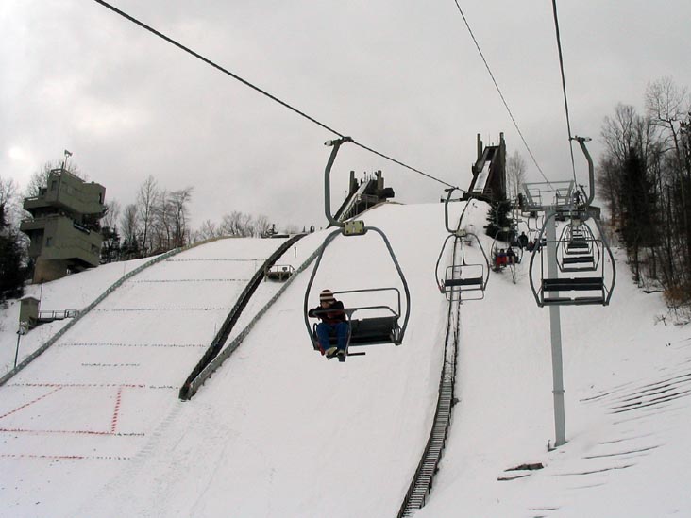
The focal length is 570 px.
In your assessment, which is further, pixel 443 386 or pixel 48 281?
pixel 48 281

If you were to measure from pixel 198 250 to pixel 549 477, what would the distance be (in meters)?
35.1

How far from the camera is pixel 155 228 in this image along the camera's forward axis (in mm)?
74125

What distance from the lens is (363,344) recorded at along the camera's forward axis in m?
8.77

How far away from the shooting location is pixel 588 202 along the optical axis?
35.4 feet

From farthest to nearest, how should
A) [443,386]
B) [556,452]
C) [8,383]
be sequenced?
[8,383]
[443,386]
[556,452]

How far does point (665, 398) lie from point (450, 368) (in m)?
9.73

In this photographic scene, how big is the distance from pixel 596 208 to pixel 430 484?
30.0ft

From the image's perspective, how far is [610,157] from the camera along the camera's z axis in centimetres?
4619

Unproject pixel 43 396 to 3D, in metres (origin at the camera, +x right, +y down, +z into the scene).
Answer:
(-12.78, 5.84, 24.25)

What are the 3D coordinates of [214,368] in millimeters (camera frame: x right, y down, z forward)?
(-5673, 4752, 24828)

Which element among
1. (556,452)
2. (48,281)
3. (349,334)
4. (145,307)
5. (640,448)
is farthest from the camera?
(48,281)

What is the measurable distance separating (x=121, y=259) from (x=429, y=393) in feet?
183

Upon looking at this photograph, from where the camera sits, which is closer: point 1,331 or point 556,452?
point 556,452

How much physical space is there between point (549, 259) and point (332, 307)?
5883 mm

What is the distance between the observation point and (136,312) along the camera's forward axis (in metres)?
31.6

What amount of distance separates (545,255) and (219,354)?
25972 mm

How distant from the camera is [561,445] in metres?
14.0

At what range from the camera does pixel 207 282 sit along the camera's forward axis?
35.3 meters

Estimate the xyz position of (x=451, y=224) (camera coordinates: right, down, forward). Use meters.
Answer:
(8.14, -2.68, 43.88)

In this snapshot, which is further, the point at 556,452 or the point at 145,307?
the point at 145,307

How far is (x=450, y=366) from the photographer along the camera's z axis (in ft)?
74.7

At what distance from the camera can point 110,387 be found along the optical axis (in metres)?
24.1
